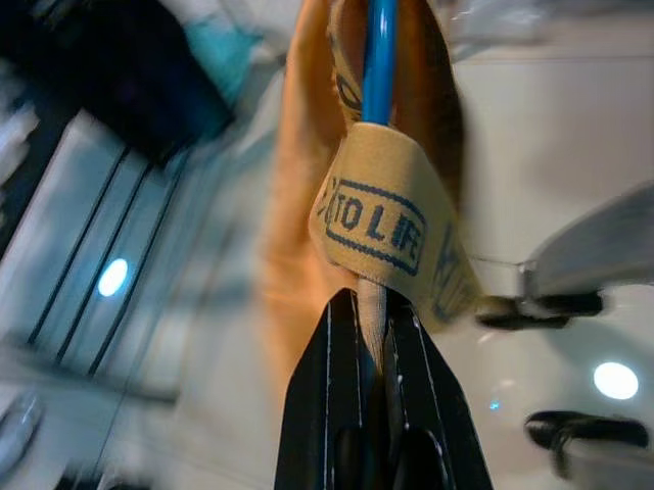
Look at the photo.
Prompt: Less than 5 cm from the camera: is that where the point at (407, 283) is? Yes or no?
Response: No.

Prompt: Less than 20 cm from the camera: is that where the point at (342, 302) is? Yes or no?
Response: Yes.

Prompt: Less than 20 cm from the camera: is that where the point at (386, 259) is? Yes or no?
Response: Yes.

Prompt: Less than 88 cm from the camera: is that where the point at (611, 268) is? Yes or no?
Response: Yes.

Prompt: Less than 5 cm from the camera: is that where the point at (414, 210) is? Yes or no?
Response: No.

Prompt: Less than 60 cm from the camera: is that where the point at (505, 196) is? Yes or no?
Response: No.

